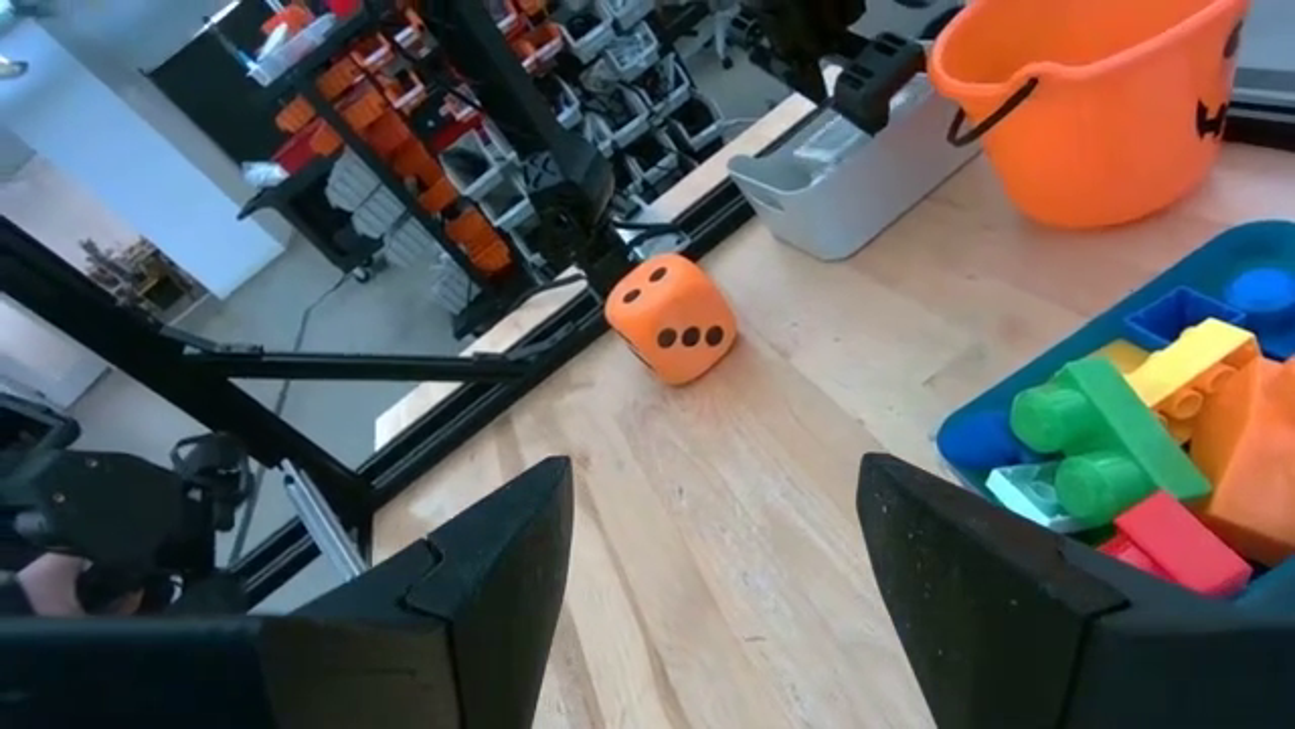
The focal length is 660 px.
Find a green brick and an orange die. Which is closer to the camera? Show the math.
Green brick: pixel (1081, 416), depth ≈ 25.5 cm
Orange die: pixel (672, 316), depth ≈ 51.3 cm
Depths: 25.5 < 51.3
Closer to the camera: green brick
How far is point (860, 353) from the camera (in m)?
0.469
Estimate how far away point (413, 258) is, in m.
2.662
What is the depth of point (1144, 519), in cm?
21.4
